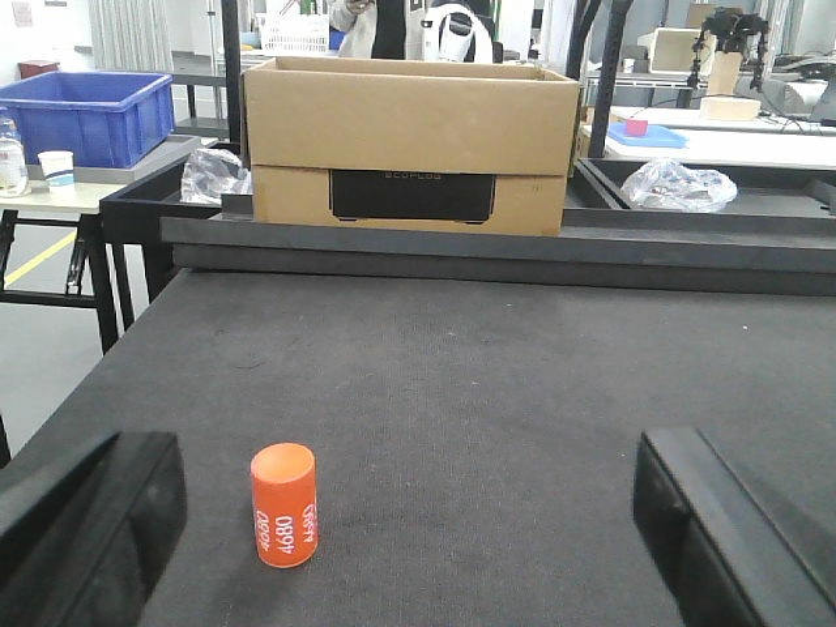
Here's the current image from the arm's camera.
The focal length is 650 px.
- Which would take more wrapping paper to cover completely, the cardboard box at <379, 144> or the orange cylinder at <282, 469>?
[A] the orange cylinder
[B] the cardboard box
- B
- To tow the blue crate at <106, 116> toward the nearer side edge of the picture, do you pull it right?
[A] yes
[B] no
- B
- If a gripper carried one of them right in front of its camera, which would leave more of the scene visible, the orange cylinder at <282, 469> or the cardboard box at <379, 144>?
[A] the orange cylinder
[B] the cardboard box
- A
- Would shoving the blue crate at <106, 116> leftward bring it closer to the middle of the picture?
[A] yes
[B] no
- B
